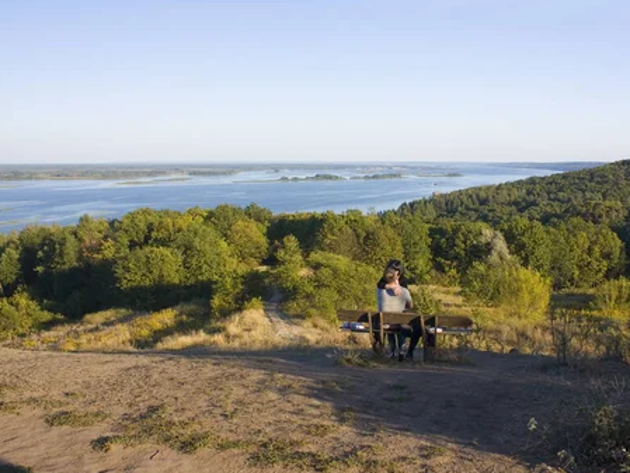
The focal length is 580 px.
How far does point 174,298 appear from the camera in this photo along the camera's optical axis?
29.5m

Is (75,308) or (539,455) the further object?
(75,308)

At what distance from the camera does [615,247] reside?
42.1 m

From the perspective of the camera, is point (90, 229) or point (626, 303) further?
point (90, 229)

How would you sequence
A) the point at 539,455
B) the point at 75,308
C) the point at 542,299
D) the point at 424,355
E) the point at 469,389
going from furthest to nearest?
the point at 75,308, the point at 542,299, the point at 424,355, the point at 469,389, the point at 539,455

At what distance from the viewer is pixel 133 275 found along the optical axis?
29.9 meters

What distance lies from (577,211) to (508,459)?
6004 cm

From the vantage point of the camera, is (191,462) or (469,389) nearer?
(191,462)

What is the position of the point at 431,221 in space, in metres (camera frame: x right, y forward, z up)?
(11.03, 54.61, 1.45)

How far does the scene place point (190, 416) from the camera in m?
5.91

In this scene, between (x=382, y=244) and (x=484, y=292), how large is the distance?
14.0 m

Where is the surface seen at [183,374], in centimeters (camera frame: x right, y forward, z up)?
(-179, 787, -187)

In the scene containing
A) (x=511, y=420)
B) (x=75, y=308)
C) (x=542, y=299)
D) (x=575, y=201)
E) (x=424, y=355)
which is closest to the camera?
(x=511, y=420)

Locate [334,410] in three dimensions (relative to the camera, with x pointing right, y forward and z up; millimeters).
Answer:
(205, 6025, -1816)

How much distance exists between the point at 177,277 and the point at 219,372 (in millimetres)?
23449

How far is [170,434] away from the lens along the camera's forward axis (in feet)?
17.5

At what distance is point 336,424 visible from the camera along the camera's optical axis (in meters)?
5.56

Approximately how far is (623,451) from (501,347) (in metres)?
6.46

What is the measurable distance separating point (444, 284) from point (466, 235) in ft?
18.3

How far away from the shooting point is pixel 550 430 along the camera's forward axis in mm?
4733

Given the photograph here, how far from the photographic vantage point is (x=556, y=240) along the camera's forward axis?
40.4 m

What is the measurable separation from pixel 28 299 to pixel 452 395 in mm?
35184

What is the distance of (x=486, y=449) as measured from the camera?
4.85 metres
